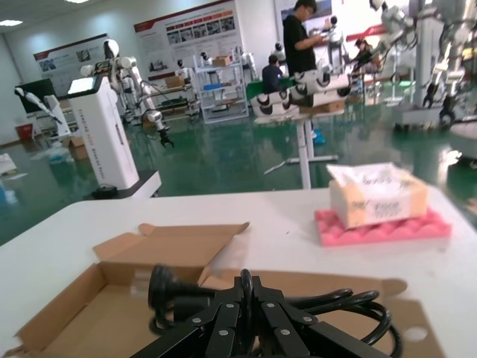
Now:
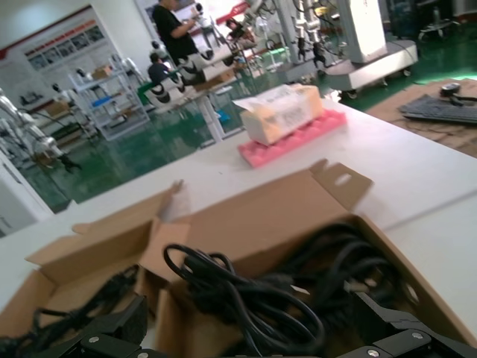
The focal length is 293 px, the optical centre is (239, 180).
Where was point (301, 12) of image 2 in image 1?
[445, 58]
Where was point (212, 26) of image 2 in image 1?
[340, 42]
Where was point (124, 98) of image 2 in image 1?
[233, 89]
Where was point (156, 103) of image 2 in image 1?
[257, 112]
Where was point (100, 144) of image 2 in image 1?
[198, 123]
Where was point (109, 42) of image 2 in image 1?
[238, 34]
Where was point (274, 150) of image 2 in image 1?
[351, 235]
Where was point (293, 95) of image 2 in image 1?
[395, 184]
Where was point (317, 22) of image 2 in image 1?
[461, 72]
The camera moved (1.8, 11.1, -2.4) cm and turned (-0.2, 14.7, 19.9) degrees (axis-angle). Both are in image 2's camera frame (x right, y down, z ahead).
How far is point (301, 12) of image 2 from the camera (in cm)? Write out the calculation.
Match in image 1: (445, 58)
Lens distortion: small
With the camera's turn undone = (445, 58) rotated by (0.2, -14.7, -19.9) degrees = (304, 26)
Shift in y = 26 - 12 = 14 px
Pixels from centre = 26 - 180 = -154 px
Depth = (focal length * move down - pixels from centre * move ahead) / shift = (293 * 11.1 - (-154) * (-2.4)) / 14 = (3252.3 - 369.6) / 14 = 2882.7 / 14 = 205.9 cm
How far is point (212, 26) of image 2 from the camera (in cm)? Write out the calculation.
Match in image 1: (340, 42)
Lens distortion: small
With the camera's turn undone = (340, 42) rotated by (0.2, -14.7, -19.9) degrees = (212, 33)
Shift in y = 33 - 26 = 7 px, too small to triangulate
Depth: about 498.7 cm
